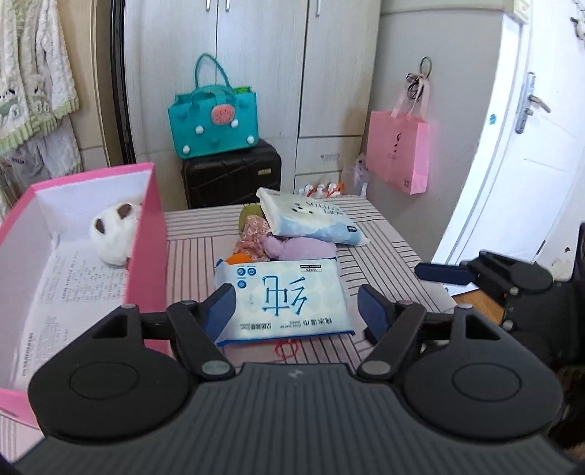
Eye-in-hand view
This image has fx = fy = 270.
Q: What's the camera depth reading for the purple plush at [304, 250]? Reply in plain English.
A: Looking through the camera, the purple plush at [304, 250] is about 0.305 m away.
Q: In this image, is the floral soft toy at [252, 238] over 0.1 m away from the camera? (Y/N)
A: Y
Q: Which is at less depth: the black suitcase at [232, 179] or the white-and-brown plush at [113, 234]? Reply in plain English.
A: Of the white-and-brown plush at [113, 234] and the black suitcase at [232, 179], the one nearer the lens is the white-and-brown plush.
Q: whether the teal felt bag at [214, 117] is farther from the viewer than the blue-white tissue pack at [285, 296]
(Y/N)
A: Y
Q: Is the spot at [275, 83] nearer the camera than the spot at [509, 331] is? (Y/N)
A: N
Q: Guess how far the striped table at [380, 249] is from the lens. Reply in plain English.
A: Looking through the camera, the striped table at [380, 249] is about 0.379 m away.
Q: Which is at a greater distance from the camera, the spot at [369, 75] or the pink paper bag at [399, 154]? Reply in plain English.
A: Depth comparison of the spot at [369, 75] and the pink paper bag at [399, 154]: the farther is the spot at [369, 75].
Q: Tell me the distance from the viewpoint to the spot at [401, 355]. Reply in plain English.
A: The depth of the spot at [401, 355] is 0.063 m.
